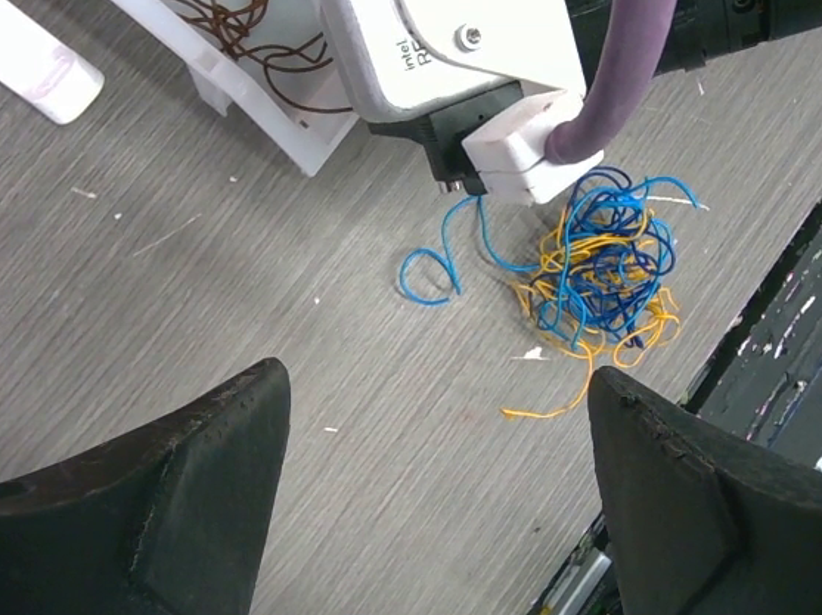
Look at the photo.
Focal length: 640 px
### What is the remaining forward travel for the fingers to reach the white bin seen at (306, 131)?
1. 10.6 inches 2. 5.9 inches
2

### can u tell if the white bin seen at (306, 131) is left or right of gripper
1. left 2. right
1

